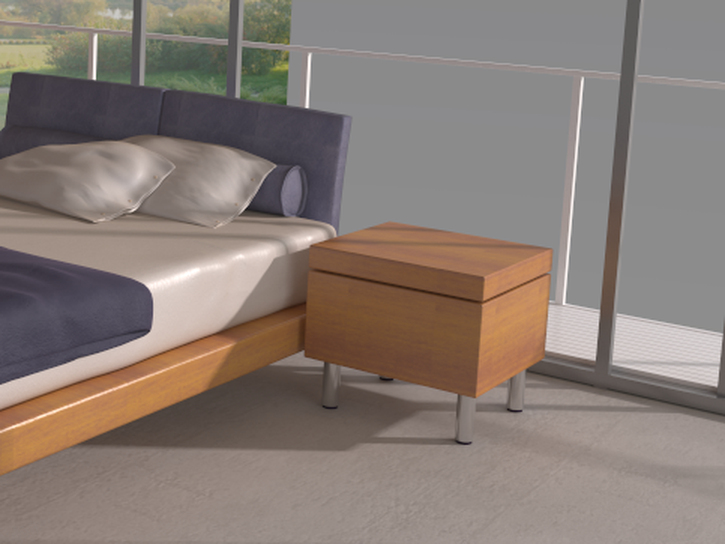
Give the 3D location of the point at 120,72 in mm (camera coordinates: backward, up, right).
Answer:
(-24665, 3744, -4550)

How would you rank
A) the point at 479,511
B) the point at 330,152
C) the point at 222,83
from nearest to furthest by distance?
the point at 479,511 → the point at 330,152 → the point at 222,83

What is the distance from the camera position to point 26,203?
4777 millimetres

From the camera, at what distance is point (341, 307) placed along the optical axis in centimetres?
442

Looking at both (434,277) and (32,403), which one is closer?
(32,403)

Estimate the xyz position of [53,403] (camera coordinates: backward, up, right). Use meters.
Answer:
(-3.52, -0.35, -0.82)

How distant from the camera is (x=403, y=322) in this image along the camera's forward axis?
4.32 meters

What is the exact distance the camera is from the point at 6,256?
390 cm

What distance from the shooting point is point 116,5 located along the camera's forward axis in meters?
24.3

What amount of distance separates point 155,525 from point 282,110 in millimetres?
1928

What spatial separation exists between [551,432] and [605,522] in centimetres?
70

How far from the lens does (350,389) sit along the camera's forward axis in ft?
15.7

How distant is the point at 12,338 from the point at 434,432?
1610 millimetres

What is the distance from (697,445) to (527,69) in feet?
6.28

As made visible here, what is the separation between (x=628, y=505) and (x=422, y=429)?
29.7 inches

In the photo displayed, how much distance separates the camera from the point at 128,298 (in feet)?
12.2

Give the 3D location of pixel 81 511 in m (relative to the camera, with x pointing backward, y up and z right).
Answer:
(-3.62, -0.65, -0.76)

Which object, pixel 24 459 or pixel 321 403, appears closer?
pixel 24 459

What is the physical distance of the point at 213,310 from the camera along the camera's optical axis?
417 centimetres

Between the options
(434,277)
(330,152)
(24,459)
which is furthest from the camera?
(330,152)

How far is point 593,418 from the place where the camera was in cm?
470

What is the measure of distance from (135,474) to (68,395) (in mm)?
424
